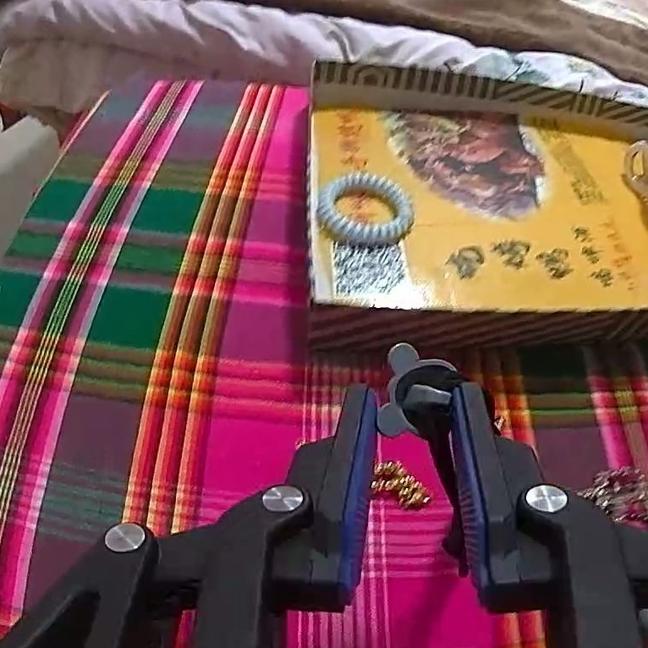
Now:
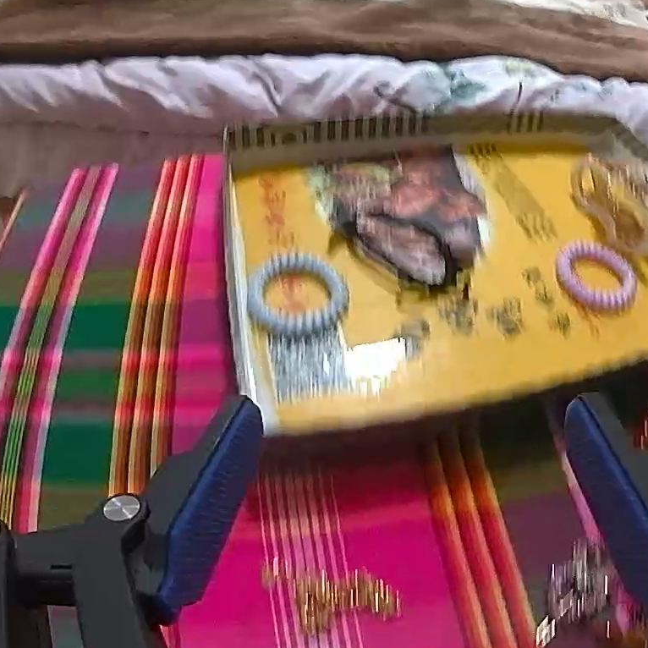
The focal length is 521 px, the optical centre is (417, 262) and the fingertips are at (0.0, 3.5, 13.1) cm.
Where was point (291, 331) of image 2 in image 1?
[356, 238]
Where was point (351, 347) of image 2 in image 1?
[410, 260]
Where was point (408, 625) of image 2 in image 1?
[429, 516]
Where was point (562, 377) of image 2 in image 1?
[599, 314]
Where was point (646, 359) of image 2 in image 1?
out of view
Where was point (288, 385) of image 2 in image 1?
[347, 281]
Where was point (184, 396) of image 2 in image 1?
[246, 279]
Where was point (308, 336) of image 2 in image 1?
[371, 245]
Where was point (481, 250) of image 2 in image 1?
[537, 203]
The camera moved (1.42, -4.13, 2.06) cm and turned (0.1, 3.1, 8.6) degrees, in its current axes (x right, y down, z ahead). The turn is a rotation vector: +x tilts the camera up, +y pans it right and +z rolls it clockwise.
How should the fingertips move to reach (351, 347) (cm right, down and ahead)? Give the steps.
Match in image 1: (410, 260)
Lens distortion: small
Corrected for the turn = (410, 260) rotated by (-0.1, -3.1, -8.6) degrees = (382, 264)
Disparity in y = 264 - 347 = -83 px
Pixels from centre = 264 - 262 = 2 px
Depth = (focal length × move down - pixels from centre × move ahead) / disparity = (521 × (-4.13) - 2 × 2.06) / (-83) = (-2151.73 - 4.12) / (-83) = -2155.85 / (-83) = 26.0 cm
Right of the camera = (x - centre x) × depth / focal length = (351 - 417) × 26.0 / 521 = -3.3 cm
Down from the camera = (y - centre y) × depth / focal length = (347 - 262) × 26.0 / 521 = 4.2 cm
From the fingertips = (right, down, depth) - fingertips = (-3.3, 4.2, 26.0) - (0.0, 3.5, 13.1) = (-3.3, 0.7, 12.9) cm
Would the fingertips close on that exact spot? no
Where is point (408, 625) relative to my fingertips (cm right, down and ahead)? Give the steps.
Match in image 1: (429, 516)
Lens distortion: too large to triangulate
Depth by eye ≈ 16.7 cm
Right of the camera ≈ -0.3 cm
Down from the camera ≈ 14.1 cm
From the fingertips = (right, down, depth) - fingertips = (-0.3, 14.1, 16.7) - (0.0, 3.5, 13.1) = (-0.3, 10.6, 3.6) cm
Would the fingertips close on that exact spot? no
